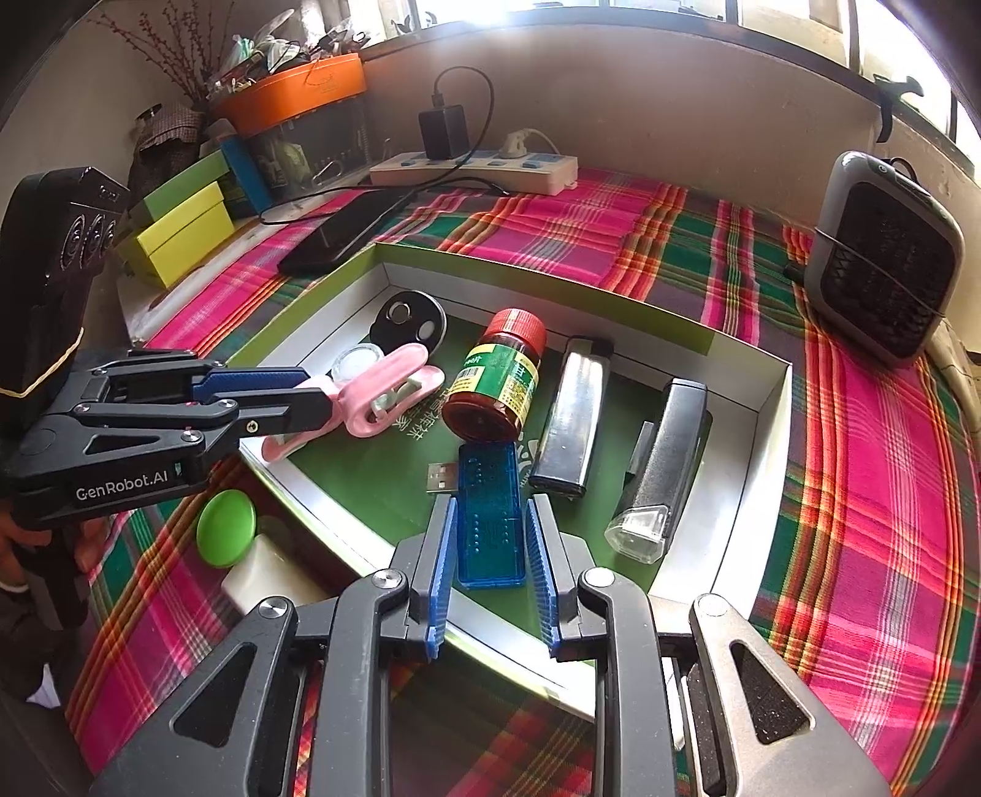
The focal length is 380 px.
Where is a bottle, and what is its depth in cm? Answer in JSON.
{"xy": [488, 402], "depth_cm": 13.2}
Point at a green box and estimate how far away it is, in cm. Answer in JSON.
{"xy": [213, 162], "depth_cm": 34.4}
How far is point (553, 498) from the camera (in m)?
0.140
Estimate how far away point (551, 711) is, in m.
0.094
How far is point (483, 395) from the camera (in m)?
0.133
